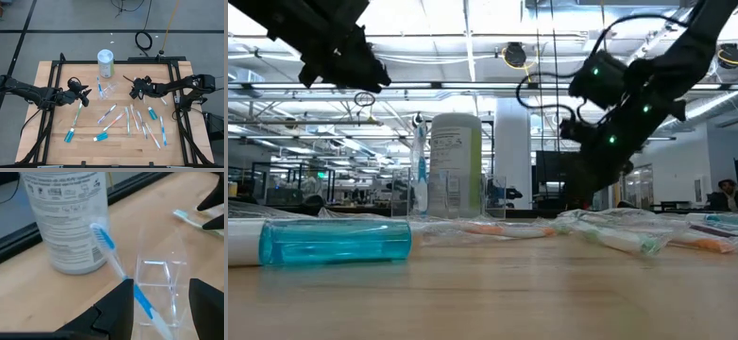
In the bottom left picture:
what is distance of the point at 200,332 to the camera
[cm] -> 8.9 centimetres.
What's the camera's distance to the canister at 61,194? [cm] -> 25.6 centimetres.
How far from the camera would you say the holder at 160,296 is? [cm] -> 32.9 centimetres.
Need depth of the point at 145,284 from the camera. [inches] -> 13.6 inches.
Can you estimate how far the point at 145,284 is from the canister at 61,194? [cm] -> 18.3 centimetres.
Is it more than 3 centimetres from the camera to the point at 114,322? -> Yes.
